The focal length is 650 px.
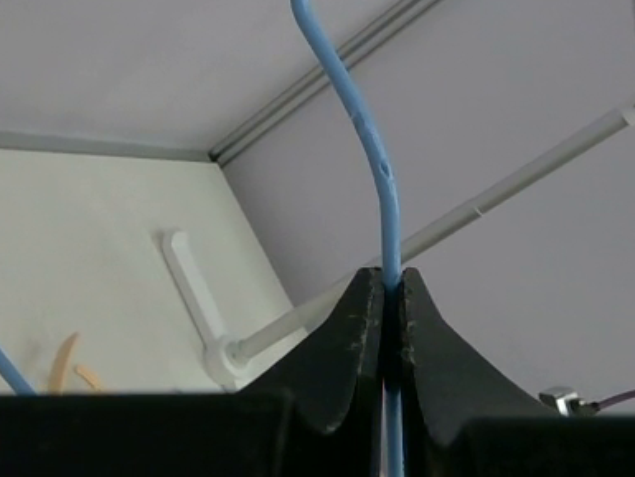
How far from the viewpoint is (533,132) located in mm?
907

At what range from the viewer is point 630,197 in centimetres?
85.1

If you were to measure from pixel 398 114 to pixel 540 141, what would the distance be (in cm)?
22.5

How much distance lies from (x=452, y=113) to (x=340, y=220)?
0.822ft

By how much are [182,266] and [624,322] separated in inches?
23.85

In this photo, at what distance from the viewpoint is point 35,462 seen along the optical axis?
0.034 m

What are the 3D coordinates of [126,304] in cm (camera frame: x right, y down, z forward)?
(-21.9, 7.5, 77.4)

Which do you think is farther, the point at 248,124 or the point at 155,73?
the point at 248,124

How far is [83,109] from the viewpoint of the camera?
82.0 cm

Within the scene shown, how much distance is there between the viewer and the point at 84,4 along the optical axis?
0.648 metres

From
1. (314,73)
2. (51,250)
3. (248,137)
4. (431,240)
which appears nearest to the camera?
(431,240)

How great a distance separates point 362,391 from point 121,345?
696 mm

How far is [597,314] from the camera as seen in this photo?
34.71 inches

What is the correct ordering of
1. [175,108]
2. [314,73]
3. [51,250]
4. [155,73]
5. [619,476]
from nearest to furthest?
[619,476] < [51,250] < [155,73] < [175,108] < [314,73]

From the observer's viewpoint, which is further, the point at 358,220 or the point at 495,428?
the point at 358,220

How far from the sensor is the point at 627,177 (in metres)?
0.851

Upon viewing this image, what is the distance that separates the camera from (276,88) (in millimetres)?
1029

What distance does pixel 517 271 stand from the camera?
0.930m

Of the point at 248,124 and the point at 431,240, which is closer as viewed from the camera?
the point at 431,240

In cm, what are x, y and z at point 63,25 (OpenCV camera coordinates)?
(-25.5, -21.5, 66.2)

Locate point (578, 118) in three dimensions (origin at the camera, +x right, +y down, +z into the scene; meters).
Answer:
(0.371, -0.171, 0.877)

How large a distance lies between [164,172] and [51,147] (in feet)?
0.594

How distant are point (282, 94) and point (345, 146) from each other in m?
0.136
